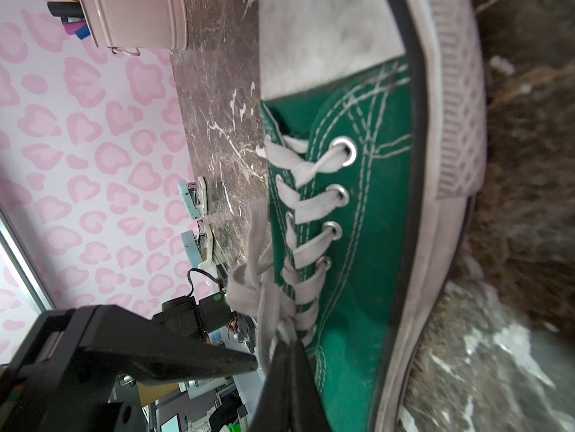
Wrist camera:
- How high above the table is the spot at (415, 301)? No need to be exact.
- Around 0.02 m
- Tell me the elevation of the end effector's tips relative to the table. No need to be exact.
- Around 0.06 m
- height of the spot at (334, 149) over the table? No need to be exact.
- Around 0.04 m
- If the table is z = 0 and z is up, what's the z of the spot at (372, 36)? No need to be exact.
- Around 0.03 m
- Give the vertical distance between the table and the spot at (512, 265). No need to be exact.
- Around 0.00 m
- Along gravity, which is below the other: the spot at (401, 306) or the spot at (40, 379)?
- The spot at (401, 306)
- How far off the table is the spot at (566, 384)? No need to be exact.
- Around 0.00 m
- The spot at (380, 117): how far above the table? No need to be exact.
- Around 0.03 m
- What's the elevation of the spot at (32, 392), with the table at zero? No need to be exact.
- Around 0.15 m
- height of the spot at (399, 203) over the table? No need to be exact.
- Around 0.03 m
